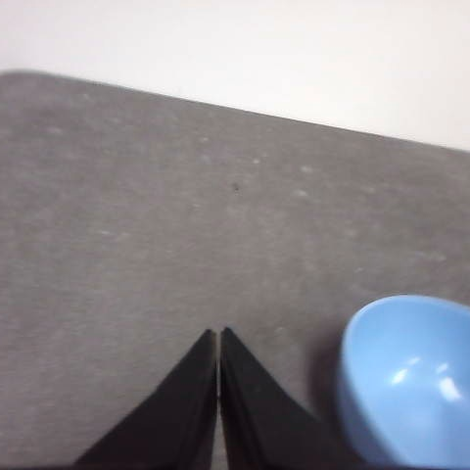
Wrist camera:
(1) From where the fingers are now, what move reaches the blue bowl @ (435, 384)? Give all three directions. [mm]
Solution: 134 millimetres right, 114 millimetres down and 124 millimetres forward
